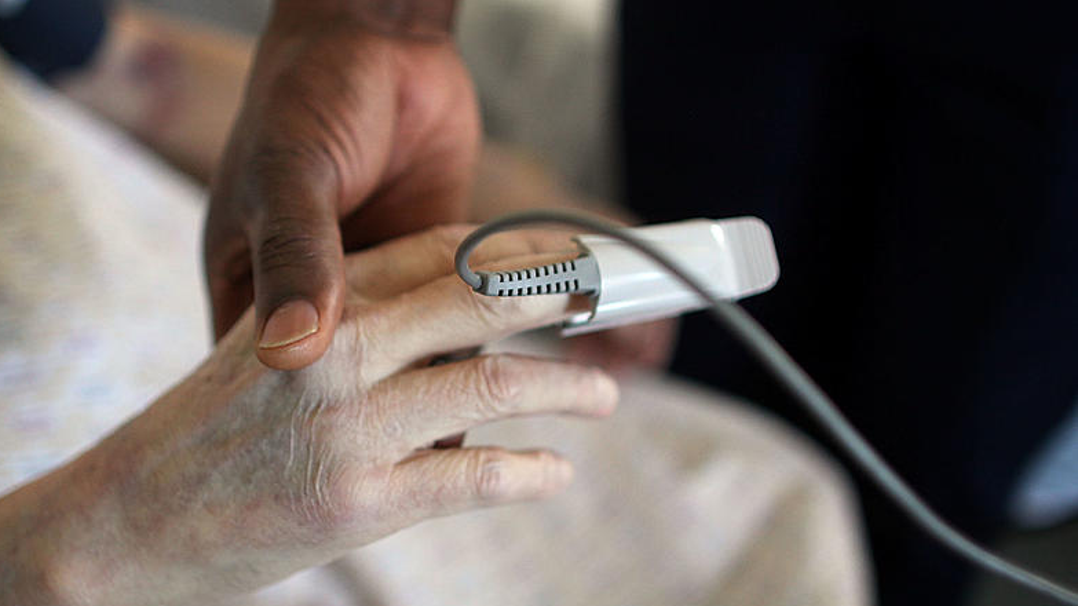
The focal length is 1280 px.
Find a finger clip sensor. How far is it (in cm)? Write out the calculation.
Pixel: (650, 276)
Edges: (479, 292), (774, 254)
Span in pixels = √((774 − 479)² + (292 − 254)²) = 297 px
Actual span ≈ 8.5 cm
Depth = focal length × actual span / span in pixels = 1280 × 8.5 / 297 = 36.6 cm
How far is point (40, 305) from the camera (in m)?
0.53
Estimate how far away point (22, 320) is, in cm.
52.3
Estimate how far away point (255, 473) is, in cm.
36.7
